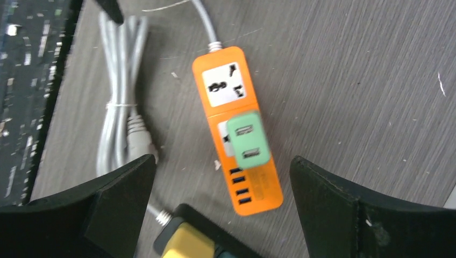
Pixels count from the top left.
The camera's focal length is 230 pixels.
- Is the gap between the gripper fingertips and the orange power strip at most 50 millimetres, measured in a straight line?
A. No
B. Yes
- A
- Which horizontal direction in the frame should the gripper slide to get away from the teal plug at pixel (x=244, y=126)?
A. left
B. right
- A
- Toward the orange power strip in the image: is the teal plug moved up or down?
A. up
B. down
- A
